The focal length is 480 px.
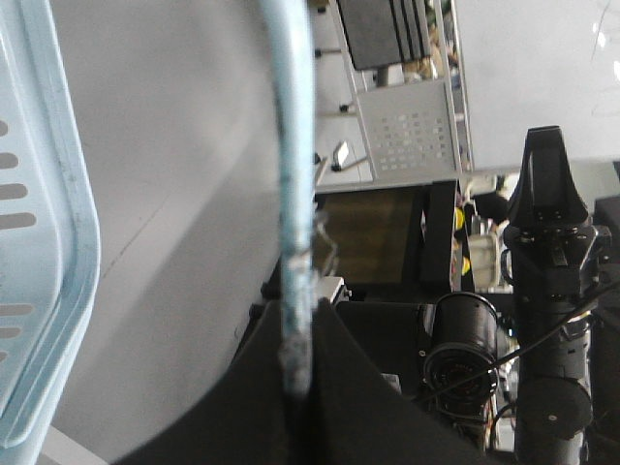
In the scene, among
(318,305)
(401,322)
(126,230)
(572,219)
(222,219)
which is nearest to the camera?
(318,305)

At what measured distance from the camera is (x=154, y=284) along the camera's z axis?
4.516ft

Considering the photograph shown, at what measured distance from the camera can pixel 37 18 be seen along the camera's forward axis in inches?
9.02

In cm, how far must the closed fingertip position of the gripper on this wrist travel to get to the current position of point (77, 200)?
20.1

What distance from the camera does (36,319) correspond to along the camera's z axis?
27.4 centimetres

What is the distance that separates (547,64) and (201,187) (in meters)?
1.331

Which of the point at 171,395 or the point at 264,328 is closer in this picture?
the point at 264,328

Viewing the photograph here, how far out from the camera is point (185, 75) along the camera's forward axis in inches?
62.57

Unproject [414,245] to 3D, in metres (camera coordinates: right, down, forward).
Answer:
(0.492, 0.139, 2.028)

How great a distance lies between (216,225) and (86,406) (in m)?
0.706

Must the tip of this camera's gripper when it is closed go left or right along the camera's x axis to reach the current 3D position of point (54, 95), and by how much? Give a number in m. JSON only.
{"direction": "left", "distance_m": 0.119}

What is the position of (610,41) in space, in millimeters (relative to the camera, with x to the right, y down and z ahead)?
(1077, -593, 1649)

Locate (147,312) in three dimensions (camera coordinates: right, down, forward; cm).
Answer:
(-42.1, 27.9, 134.4)

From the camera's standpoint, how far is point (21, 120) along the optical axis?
0.760ft

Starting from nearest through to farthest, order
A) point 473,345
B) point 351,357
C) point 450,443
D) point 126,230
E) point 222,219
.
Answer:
point 450,443 < point 351,357 < point 473,345 < point 126,230 < point 222,219

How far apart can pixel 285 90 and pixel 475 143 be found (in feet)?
6.948

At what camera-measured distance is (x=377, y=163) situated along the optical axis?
2243mm

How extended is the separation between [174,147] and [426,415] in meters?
1.506

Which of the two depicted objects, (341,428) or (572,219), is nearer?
(341,428)

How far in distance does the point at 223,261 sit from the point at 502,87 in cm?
125.6

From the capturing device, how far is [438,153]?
2.114 metres

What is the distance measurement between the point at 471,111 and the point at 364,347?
5.639 feet

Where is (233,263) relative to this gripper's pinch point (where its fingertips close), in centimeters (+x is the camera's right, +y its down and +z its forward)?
(-23.5, 15.8, 163.2)

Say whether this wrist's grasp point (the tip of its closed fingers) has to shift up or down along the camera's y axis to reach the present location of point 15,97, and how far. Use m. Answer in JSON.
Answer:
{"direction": "up", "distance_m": 0.083}

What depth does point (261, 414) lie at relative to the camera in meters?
0.069

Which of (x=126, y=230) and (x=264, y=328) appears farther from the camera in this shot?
(x=126, y=230)

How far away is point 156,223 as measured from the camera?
1399mm
